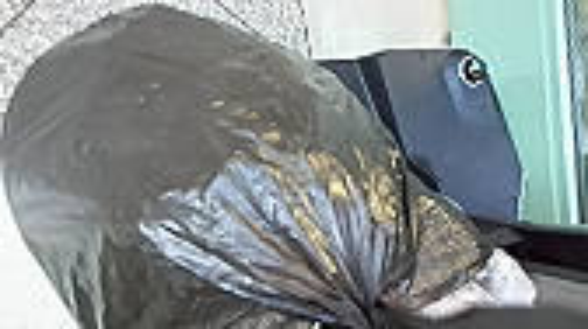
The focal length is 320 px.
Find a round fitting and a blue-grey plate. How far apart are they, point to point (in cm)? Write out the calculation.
Round fitting: pixel (474, 71), depth ≈ 58.8 cm
Blue-grey plate: pixel (449, 145), depth ≈ 55.1 cm
Difference across the image ≈ 15.3 cm
Depth difference = 58.8 - 55.1 = 3.7 cm
Distance = sqrt(difference across the image^2 + depth difference^2) = sqrt(15.3^2 + 3.7^2) = 15.7 cm
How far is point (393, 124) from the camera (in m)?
0.534
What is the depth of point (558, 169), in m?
0.841
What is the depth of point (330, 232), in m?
0.120
